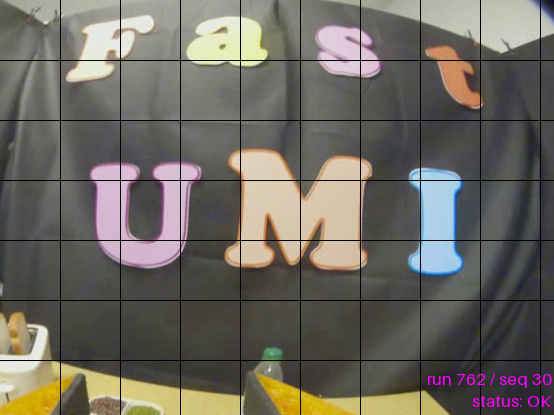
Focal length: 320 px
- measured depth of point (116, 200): 0.764 meters
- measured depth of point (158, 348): 0.707 meters
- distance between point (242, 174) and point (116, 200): 0.331 meters
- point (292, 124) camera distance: 0.836 meters
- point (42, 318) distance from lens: 0.680 meters
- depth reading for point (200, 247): 0.758 meters
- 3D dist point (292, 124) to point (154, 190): 0.411 meters
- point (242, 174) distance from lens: 0.797 meters
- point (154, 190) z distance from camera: 0.779 meters
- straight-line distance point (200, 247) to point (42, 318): 0.524 meters
